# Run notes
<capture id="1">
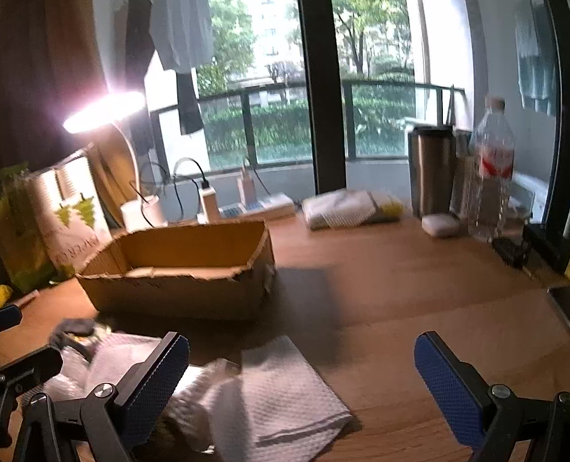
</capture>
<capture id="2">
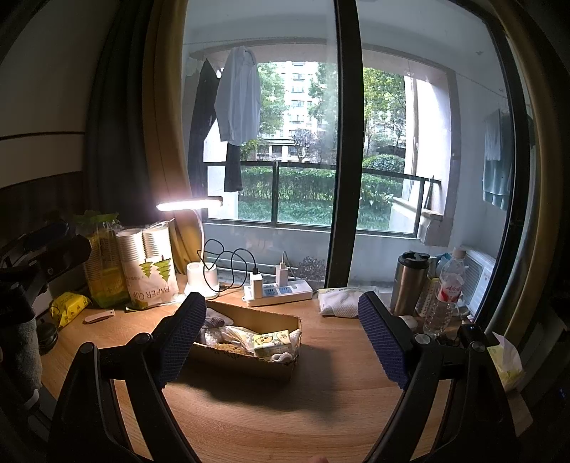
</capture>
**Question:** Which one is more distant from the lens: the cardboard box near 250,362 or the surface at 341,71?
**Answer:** Looks like the surface at 341,71.

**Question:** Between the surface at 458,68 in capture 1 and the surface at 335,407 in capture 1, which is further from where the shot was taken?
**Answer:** I think the surface at 458,68 in capture 1.

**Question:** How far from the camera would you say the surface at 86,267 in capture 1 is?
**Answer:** It's 31.1 cm away.

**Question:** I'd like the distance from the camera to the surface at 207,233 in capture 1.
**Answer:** Roughly 37.6 cm from the viewpoint.

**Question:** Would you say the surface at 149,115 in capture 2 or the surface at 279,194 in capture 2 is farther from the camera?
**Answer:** My answer is the surface at 279,194 in capture 2.

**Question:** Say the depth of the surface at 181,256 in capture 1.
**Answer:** I'd estimate 39.2 cm.

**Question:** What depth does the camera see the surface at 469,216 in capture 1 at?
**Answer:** Roughly 38.1 cm from the viewpoint.

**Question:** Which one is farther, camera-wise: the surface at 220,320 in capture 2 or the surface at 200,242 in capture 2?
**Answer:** The surface at 200,242 in capture 2 is the more distant one.

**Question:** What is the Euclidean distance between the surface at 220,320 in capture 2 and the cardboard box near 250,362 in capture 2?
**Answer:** ~11.0 cm

